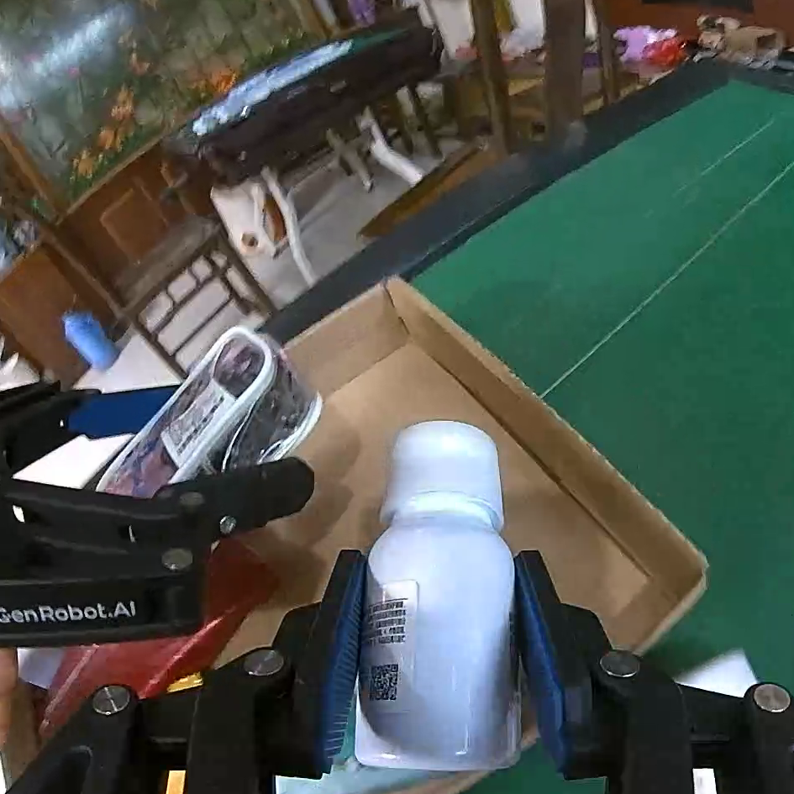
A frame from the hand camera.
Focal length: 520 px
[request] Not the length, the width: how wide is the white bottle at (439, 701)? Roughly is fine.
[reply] 3 centimetres
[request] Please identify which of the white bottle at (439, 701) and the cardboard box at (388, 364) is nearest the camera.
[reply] The white bottle
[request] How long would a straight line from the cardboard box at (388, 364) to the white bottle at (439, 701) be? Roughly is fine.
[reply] 20 centimetres
